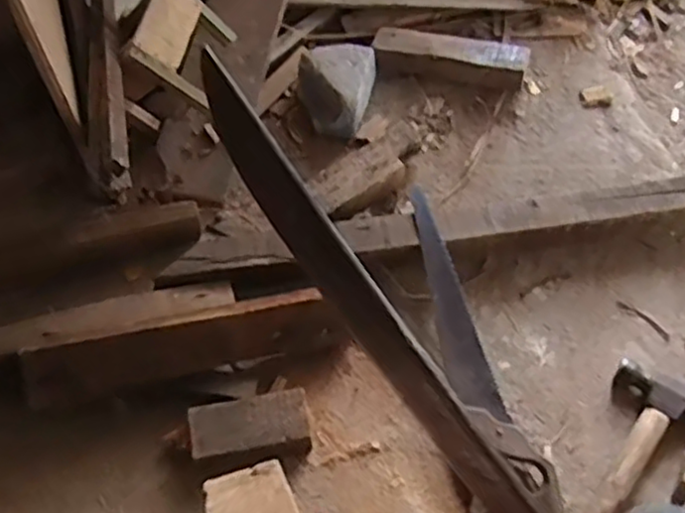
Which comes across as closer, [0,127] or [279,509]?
[279,509]

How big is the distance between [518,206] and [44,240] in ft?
1.983

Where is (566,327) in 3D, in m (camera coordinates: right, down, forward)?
(0.274, 0.087, 0.867)

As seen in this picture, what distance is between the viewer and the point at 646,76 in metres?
1.126

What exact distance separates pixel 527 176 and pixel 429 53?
0.804 feet

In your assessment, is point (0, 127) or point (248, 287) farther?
point (0, 127)

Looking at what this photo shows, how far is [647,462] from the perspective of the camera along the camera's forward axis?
0.777m

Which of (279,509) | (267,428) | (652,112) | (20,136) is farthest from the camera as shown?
(652,112)

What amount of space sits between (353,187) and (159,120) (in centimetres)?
30.5

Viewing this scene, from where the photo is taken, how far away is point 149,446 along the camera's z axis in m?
0.778

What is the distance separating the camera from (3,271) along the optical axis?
0.879 meters

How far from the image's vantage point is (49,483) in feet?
2.476

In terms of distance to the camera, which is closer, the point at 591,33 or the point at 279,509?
the point at 279,509

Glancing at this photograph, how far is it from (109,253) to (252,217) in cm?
19.2

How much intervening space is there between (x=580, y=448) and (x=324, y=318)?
0.318 metres

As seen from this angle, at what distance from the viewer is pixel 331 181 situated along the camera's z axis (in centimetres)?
93.6

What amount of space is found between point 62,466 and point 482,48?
813 millimetres

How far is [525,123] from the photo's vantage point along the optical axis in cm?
103.9

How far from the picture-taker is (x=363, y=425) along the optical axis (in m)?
0.801

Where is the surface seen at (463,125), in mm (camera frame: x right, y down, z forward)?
(179, -195, 1047)

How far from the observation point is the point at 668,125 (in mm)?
1074

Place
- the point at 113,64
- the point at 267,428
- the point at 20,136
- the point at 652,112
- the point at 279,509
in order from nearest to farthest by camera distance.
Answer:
1. the point at 279,509
2. the point at 267,428
3. the point at 113,64
4. the point at 20,136
5. the point at 652,112

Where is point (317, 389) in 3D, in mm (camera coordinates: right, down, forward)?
(-30, 156, 825)
